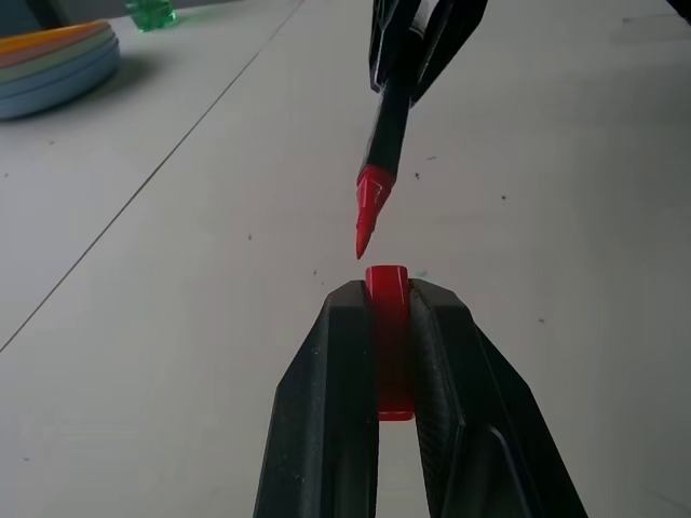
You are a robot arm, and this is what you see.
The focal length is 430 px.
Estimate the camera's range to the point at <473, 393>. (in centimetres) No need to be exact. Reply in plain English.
The point at <473, 393> appears at a camera distance of 6 cm.

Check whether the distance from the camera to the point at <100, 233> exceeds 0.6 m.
no

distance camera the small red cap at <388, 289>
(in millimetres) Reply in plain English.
The camera sees the small red cap at <388, 289> at a depth of 93 mm.

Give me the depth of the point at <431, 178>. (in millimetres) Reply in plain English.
Looking through the camera, the point at <431, 178> is about 236 mm away.

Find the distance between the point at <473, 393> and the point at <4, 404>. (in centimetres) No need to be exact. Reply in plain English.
Measured point to point, the point at <473, 393> and the point at <4, 404> are 21 cm apart.

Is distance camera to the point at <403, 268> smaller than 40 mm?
no

